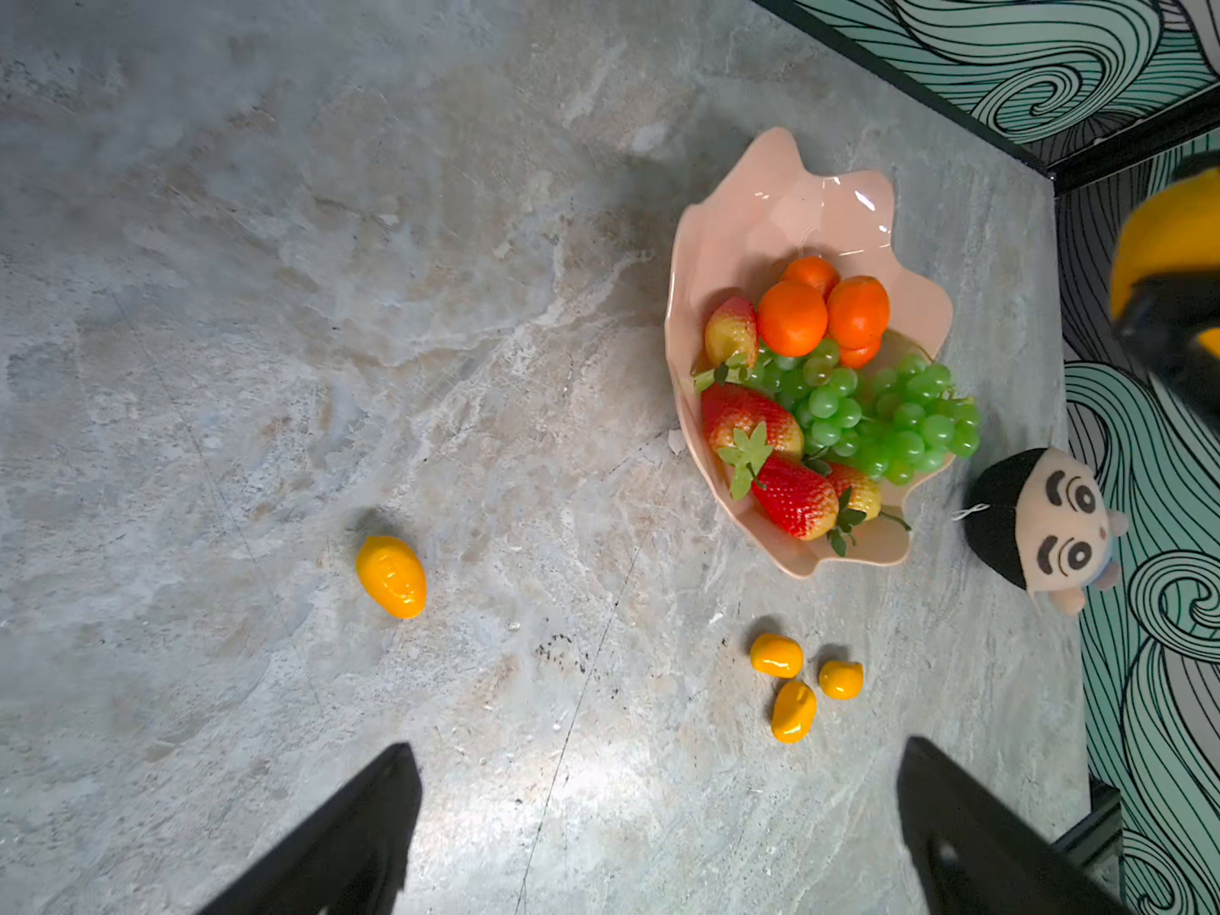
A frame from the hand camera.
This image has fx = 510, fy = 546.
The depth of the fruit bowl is 33 centimeters.
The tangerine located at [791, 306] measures 4 centimeters across.
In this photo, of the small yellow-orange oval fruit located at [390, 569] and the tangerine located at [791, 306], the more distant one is the tangerine.
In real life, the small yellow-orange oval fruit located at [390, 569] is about 4 centimeters long.
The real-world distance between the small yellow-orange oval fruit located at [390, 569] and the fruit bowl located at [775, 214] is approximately 30 centimeters.
